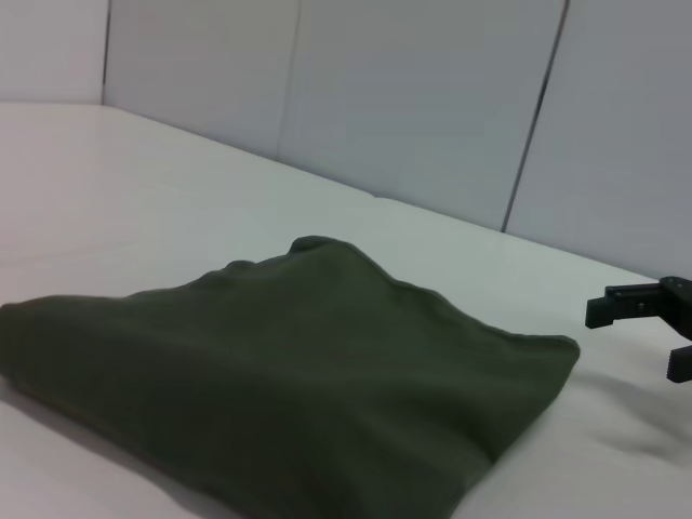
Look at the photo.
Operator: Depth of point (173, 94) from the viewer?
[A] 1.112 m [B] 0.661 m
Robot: A
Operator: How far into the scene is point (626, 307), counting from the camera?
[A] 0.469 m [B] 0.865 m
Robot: A
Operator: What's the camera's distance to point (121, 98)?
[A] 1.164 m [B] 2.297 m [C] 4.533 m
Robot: A
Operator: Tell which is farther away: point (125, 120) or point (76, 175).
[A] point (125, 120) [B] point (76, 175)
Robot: A
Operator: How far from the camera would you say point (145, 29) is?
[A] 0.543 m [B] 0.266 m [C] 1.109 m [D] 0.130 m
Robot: C
